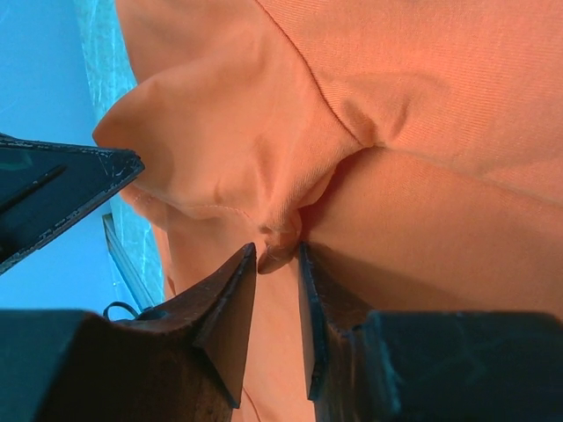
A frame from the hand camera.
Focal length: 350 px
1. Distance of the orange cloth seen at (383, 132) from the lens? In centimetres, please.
9.4
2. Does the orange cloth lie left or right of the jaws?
right
